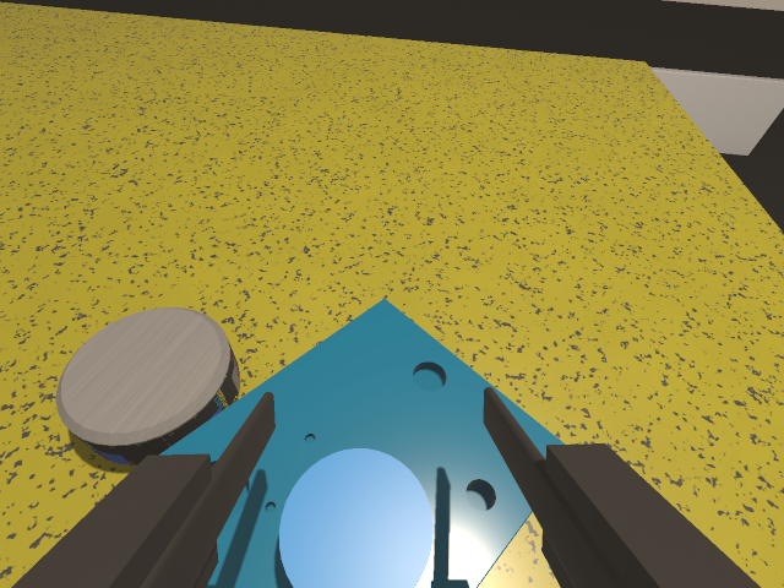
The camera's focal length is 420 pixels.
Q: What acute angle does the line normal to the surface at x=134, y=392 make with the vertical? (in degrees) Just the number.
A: 0
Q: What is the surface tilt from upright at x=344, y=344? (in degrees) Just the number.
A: 90
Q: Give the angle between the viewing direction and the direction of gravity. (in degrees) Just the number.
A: 42
